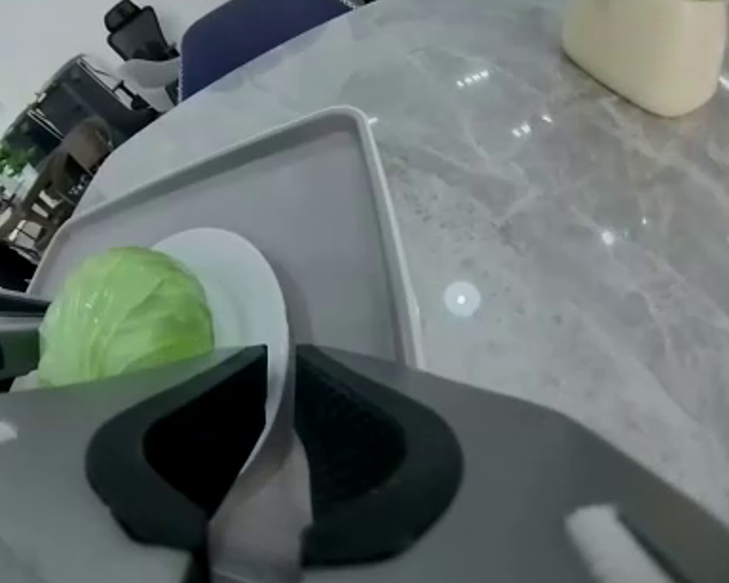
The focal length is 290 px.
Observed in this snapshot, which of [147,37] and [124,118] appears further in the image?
[124,118]

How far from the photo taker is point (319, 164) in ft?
0.582

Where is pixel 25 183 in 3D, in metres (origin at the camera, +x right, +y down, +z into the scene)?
(-2.008, -0.509, 0.879)

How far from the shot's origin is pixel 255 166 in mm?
195

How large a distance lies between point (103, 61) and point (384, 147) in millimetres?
3416

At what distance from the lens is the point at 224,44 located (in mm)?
360

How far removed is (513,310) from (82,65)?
3.377 meters

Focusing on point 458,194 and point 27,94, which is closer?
point 458,194

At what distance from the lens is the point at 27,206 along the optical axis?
0.845 metres

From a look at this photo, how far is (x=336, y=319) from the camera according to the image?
0.450 feet

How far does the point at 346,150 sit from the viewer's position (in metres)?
0.174

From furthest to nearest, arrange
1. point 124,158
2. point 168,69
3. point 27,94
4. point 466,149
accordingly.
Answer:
point 27,94, point 168,69, point 124,158, point 466,149

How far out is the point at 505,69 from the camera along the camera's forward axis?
190 millimetres

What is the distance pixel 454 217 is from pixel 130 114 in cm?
316.5

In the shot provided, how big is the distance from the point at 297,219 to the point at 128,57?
2.920 meters

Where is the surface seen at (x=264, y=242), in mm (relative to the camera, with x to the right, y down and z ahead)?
(-60, -29, 166)

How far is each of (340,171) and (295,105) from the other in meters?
0.141

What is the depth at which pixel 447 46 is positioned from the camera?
0.220 meters

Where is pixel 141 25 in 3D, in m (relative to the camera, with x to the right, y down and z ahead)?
(-1.714, -2.090, 1.181)

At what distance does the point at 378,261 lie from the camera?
0.464ft

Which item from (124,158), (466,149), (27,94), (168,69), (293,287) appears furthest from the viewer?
(27,94)

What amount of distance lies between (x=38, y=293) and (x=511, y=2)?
0.660 meters
